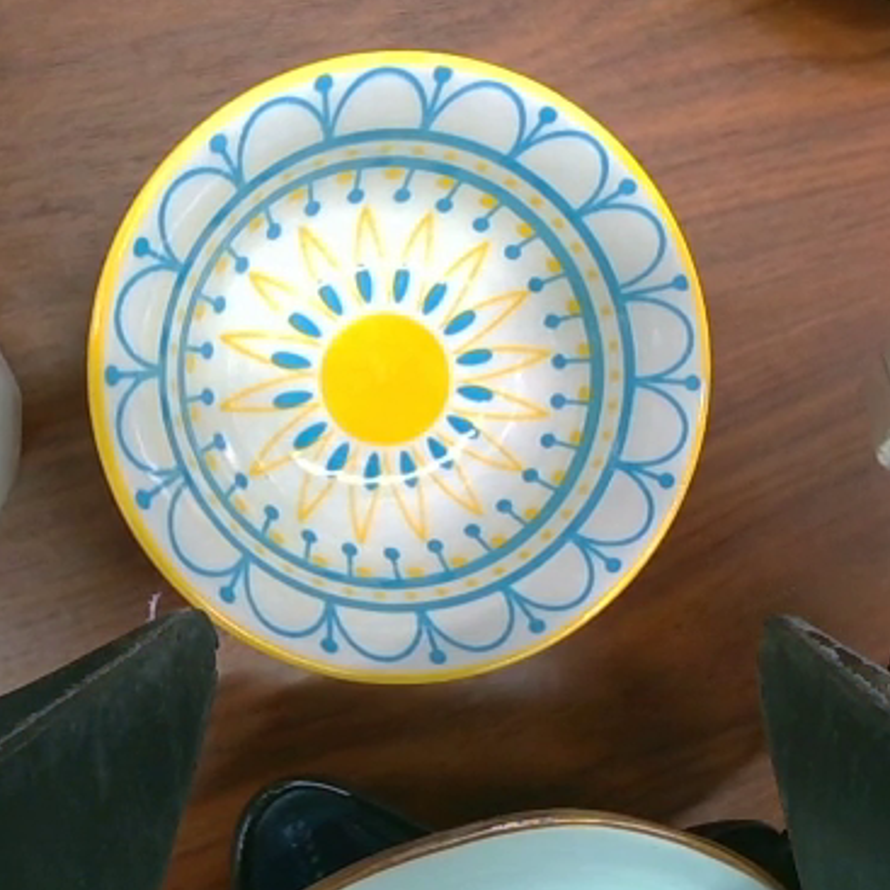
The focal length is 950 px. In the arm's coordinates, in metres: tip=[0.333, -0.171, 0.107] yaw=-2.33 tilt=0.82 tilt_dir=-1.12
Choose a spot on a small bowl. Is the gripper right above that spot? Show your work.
Small bowl: pixel (401, 350)
Where the gripper would land: (386, 559)
Error right in the image ≈ 0.006 m
Error up in the image ≈ 0.047 m
Image right, in the arm's axes = (cos(yaw), sin(yaw)) = (cos(-2.33), sin(-2.33)) = (-0.688, -0.725)
Image up, in the arm's axes = (-sin(yaw), cos(yaw)) = (0.725, -0.688)
Move = error right · image right + error up · image up = 0.006 · (-0.688, -0.725) + 0.047 · (0.725, -0.688) = (0.030, -0.037) m
Target = tip + move = (0.333, -0.171) + (0.030, -0.037) = (0.363, -0.208) m
Length of the move = √(0.030² + (-0.037)²) = 0.048 m
Lined up (within 0.02 m)? 0.048 ≥ 0.02, so no
